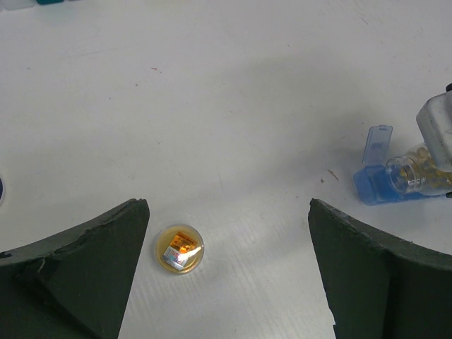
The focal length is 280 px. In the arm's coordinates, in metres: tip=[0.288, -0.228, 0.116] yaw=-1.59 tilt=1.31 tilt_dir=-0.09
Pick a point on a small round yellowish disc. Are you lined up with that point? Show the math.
Small round yellowish disc: pixel (179, 248)
Going straight down, the gripper lands at: (201, 236)
Offset right in the image ≈ -0.017 m
Offset up in the image ≈ -0.011 m
Image right, in the arm's axes = (cos(yaw), sin(yaw)) = (cos(-1.59), sin(-1.59)) = (-0.019, -1.000)
Image up, in the arm's axes = (-sin(yaw), cos(yaw)) = (1.000, -0.019)
Move = offset right · image right + offset up · image up = -0.017 · (-0.019, -1.000) + (-0.011) · (1.000, -0.019) = (-0.011, 0.017) m
Target = tip + move = (0.288, -0.228) + (-0.011, 0.017) = (0.277, -0.211) m
Length of the move = √((-0.011)² + 0.017²) = 0.02025 m
Lined up (within 0.02 m)? 0.02025 ≥ 0.02, so no
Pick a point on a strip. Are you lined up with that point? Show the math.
Strip: pixel (373, 186)
Going straight down, the gripper lands at: (201, 236)
Offset right in the image ≈ 0.170 m
Offset up in the image ≈ 0.057 m
Image right, in the arm's axes = (cos(yaw), sin(yaw)) = (cos(-1.59), sin(-1.59)) = (-0.019, -1.000)
Image up, in the arm's axes = (-sin(yaw), cos(yaw)) = (1.000, -0.019)
Move = offset right · image right + offset up · image up = 0.170 · (-0.019, -1.000) + 0.057 · (1.000, -0.019) = (0.054, -0.171) m
Target = tip + move = (0.288, -0.228) + (0.054, -0.171) = (0.342, -0.399) m
Length of the move = √(0.054² + (-0.171)²) = 0.179 m
Lined up (within 0.02 m)? 0.179 ≥ 0.02, so no
